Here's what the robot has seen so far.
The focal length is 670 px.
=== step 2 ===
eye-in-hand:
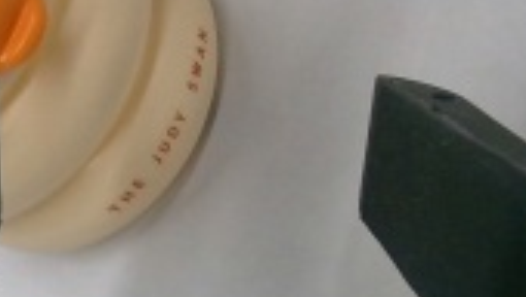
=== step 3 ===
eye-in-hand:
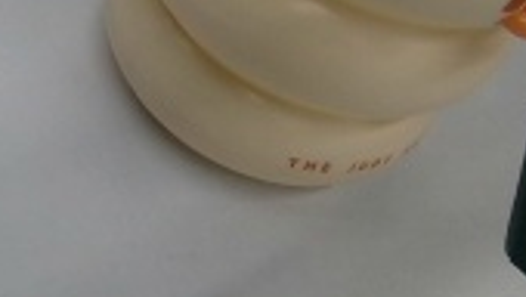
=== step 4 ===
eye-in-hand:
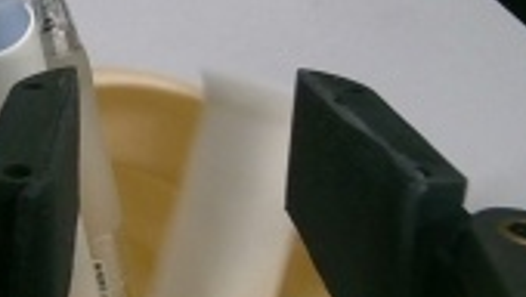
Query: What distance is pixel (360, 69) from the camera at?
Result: From the viewpoint of this photo, pixel (360, 69) is 36.2 cm away.
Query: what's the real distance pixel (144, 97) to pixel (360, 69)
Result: Going straight from pixel (144, 97) to pixel (360, 69) covers 23.2 cm.
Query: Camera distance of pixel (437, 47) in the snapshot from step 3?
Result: The range from the camera to pixel (437, 47) in the snapshot from step 3 is 14.7 cm.
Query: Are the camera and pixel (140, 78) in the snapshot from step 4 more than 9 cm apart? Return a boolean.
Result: true
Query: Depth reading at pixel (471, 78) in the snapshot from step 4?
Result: The picture puts pixel (471, 78) in the snapshot from step 4 at a depth of 40.6 cm.
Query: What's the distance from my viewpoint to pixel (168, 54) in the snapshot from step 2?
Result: The depth of pixel (168, 54) in the snapshot from step 2 is 16.1 cm.
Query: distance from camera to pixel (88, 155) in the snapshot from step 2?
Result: Judging by eye, pixel (88, 155) in the snapshot from step 2 is 14.7 cm from the camera.
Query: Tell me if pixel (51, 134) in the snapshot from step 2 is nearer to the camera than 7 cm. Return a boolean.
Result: false
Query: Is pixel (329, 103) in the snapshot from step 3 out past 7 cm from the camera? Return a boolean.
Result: true
